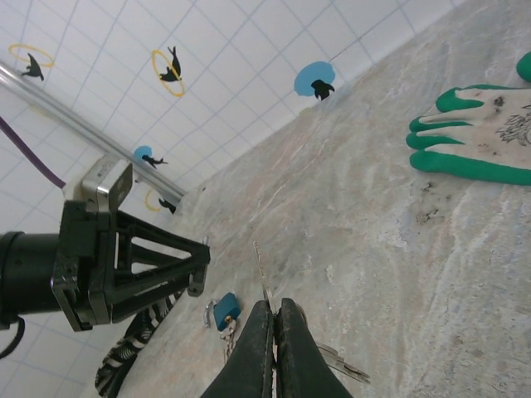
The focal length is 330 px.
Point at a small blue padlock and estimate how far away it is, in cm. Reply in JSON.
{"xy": [227, 310], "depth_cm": 40.1}
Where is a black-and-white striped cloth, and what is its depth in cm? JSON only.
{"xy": [119, 361], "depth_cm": 54.4}
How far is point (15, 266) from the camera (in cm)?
20.7
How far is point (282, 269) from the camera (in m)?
0.391
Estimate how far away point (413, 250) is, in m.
0.271
